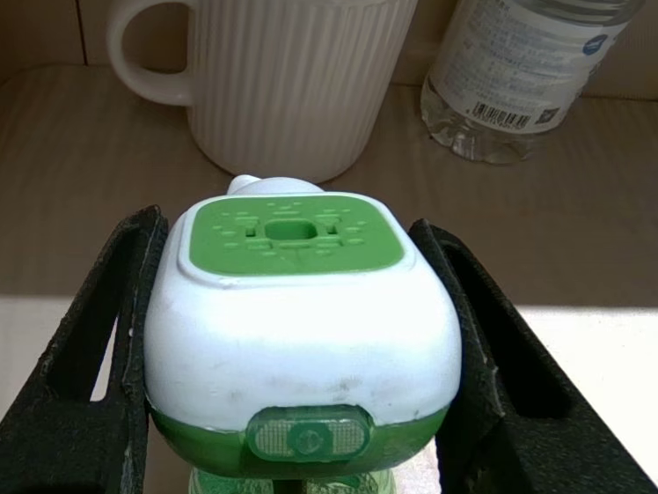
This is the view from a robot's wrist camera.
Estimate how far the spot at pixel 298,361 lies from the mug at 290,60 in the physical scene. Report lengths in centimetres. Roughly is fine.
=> roughly 17 cm
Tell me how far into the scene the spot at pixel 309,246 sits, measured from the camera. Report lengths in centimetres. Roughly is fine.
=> roughly 9 cm
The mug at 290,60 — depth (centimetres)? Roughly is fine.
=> roughly 22 cm
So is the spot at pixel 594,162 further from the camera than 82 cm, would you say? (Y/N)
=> N
